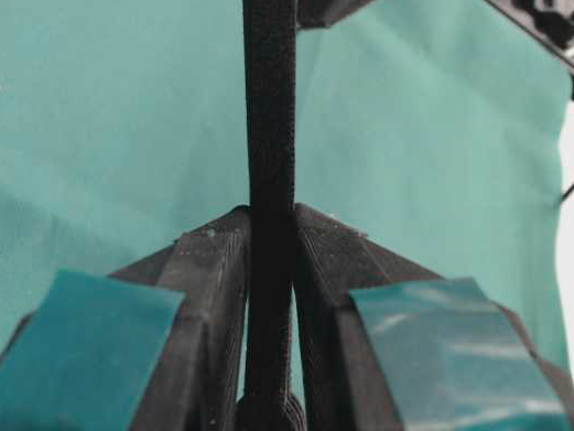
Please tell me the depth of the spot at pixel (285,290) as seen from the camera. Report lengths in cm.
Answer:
Its depth is about 16 cm.
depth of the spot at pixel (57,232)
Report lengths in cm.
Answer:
About 31 cm from the camera.
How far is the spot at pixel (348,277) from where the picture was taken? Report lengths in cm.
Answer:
That's 11 cm.
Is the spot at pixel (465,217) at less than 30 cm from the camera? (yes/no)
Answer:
No.
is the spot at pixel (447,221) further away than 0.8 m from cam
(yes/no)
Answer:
No.
